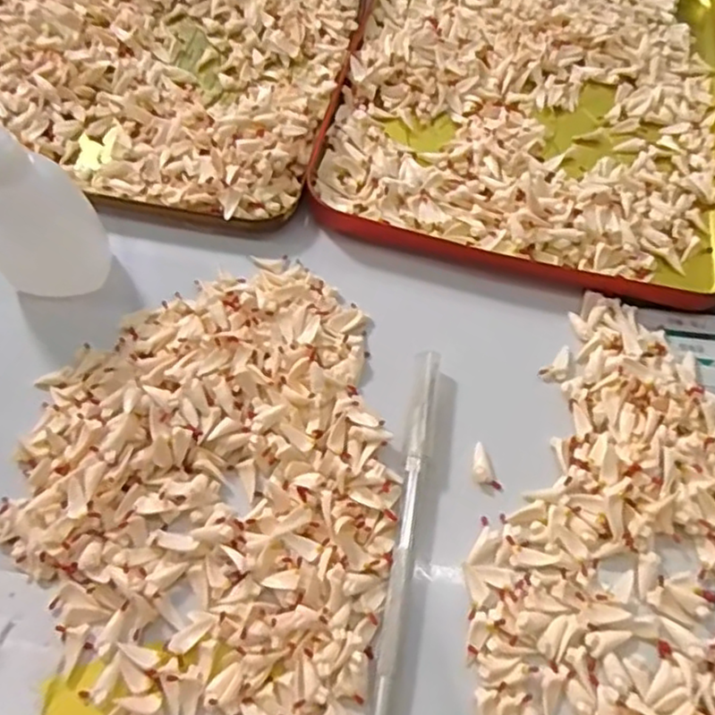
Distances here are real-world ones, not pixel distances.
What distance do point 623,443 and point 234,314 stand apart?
0.16m

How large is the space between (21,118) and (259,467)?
210mm

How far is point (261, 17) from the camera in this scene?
1.201 ft

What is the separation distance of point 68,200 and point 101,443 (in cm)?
9.5

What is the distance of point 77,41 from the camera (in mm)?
343

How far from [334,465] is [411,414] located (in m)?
0.04

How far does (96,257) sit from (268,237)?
7.6 cm

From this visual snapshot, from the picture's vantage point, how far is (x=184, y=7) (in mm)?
376

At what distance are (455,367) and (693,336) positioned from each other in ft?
0.35

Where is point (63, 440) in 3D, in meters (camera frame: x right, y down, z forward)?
(-0.112, 0.031, 0.258)

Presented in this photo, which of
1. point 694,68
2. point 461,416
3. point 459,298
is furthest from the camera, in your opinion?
point 694,68

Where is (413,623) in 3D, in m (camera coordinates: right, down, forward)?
(0.019, 0.090, 0.241)

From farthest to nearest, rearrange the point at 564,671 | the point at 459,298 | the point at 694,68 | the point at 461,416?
1. the point at 694,68
2. the point at 459,298
3. the point at 461,416
4. the point at 564,671

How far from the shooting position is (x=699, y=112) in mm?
351

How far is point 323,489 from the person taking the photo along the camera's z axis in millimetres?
251

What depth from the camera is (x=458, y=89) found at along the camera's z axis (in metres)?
0.35

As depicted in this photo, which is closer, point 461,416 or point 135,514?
point 135,514

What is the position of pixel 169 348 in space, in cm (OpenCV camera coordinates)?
(-7.6, -0.4, 27.0)

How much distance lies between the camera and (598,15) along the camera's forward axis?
1.215 ft

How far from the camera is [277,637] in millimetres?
227

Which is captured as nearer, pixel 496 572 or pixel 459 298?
pixel 496 572

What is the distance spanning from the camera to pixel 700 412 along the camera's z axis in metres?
0.27

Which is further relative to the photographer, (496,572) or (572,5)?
(572,5)
